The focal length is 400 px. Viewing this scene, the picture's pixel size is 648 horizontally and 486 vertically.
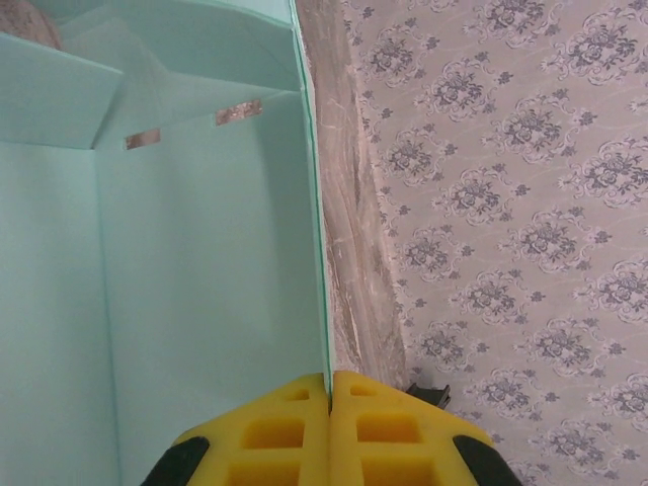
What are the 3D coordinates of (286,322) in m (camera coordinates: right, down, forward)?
(-0.013, 0.025, 0.127)

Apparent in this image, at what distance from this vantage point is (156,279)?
0.488ft

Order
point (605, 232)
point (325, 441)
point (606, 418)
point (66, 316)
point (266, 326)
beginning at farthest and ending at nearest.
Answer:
point (606, 418)
point (605, 232)
point (66, 316)
point (266, 326)
point (325, 441)

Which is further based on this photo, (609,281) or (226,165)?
(609,281)

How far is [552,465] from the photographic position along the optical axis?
0.442 meters

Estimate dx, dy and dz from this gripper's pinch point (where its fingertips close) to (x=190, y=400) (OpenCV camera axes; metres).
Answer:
(-0.050, 0.022, 0.051)

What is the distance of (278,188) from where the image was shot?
12.6cm

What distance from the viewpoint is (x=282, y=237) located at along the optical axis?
4.98 inches

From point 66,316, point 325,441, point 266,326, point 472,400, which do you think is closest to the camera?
point 325,441

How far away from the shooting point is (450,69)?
1.383 ft

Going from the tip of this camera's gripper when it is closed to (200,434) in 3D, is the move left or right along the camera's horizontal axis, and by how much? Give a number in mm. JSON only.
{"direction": "left", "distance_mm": 22}

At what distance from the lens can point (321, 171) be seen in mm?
345

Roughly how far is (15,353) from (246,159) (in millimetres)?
110

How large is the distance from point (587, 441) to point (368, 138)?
41.6 centimetres

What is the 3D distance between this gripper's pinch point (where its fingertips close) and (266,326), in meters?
0.043

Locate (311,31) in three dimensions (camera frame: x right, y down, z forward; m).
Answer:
(-0.013, -0.194, 0.360)

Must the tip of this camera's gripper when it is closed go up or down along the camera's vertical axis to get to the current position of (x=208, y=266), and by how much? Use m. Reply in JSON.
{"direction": "up", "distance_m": 0.027}

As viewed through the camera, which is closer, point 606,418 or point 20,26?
point 20,26

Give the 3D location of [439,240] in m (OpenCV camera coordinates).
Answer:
(0.133, -0.003, 0.461)

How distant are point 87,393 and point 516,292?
0.410 metres

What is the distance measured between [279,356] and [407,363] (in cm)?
41.1

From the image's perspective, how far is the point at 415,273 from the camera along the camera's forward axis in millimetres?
482

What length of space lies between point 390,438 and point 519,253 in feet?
1.320

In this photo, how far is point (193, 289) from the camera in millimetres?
143

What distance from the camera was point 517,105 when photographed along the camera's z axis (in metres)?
0.398

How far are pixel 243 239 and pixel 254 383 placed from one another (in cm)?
4.9

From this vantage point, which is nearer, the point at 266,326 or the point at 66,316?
the point at 266,326
